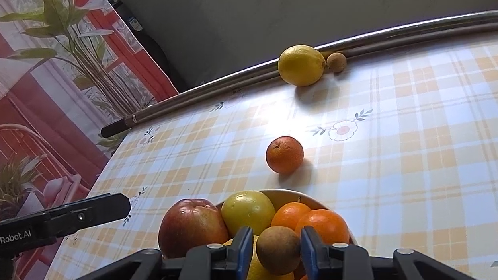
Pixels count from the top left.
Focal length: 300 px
**will need to grip the lemon at column 300, row 65, how wide is it**
6.0 centimeters.

**In this picture, how far from the camera is the small brown fruit at column 278, row 244?**
12.2 centimeters.

**Tell me: the lemon at column 300, row 65 or the tangerine at column 331, row 228, which is nearer the camera?**
The tangerine.

